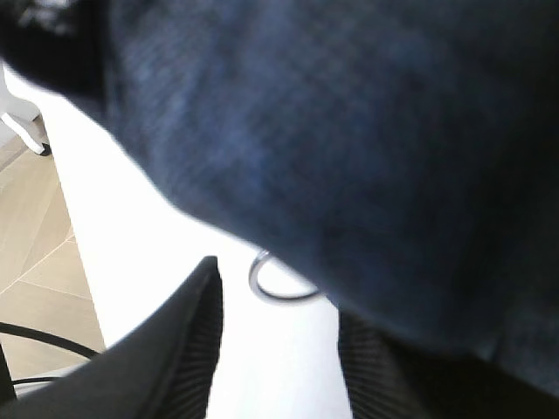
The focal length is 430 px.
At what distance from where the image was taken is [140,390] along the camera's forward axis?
6.3 cm

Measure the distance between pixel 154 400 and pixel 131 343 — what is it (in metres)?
0.018

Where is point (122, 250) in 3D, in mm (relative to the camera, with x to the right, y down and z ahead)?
(-95, 34, 257)

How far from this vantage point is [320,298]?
19.2 centimetres

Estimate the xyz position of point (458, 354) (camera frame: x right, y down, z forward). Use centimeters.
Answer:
(3.0, 2.7, 7.3)

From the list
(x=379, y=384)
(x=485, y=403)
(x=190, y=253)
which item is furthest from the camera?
(x=190, y=253)

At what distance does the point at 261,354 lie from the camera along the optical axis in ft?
0.633

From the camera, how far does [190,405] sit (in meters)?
0.086

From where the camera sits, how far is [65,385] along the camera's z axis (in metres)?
0.065

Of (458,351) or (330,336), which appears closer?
(458,351)

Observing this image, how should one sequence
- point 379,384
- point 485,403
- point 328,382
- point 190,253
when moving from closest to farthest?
point 485,403
point 379,384
point 328,382
point 190,253

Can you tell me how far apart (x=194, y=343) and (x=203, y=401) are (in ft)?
0.059

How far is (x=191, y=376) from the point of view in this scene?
8.7cm

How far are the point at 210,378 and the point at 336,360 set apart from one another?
85 millimetres

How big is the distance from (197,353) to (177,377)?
0.017 metres

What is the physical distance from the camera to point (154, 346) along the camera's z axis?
76 millimetres

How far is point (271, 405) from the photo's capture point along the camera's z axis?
0.599 ft

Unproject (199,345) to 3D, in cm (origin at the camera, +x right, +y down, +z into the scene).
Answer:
(-1.8, 3.3, 9.4)

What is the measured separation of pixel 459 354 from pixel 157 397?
4.9 cm

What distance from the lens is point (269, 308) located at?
19.9 cm

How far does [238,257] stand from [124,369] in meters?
0.148

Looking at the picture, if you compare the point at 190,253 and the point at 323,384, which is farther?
the point at 190,253

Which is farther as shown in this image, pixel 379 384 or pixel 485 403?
pixel 379 384
